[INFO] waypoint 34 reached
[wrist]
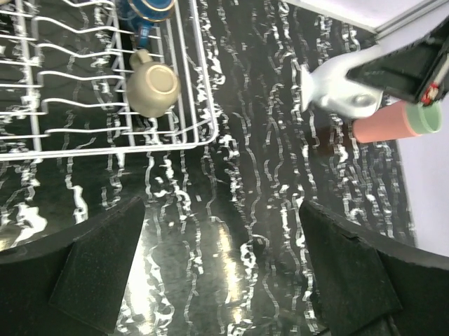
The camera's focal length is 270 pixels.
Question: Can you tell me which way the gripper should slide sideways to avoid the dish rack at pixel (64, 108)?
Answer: right

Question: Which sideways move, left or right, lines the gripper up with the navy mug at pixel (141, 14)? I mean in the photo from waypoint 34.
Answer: left

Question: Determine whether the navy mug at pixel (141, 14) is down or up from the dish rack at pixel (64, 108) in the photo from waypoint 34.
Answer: up

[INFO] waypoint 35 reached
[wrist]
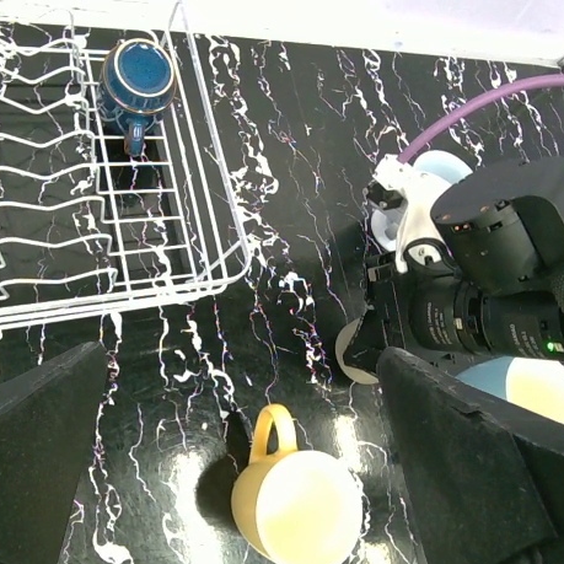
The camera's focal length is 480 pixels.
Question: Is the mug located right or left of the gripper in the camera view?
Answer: left

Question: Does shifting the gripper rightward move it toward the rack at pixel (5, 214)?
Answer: No

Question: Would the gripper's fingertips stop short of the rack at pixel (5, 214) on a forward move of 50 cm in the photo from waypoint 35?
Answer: No

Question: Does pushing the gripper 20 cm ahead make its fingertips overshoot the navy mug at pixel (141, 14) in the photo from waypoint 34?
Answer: No

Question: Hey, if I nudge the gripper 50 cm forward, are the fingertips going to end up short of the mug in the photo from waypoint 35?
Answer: No

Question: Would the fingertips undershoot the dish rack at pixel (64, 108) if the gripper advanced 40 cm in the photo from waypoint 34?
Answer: No

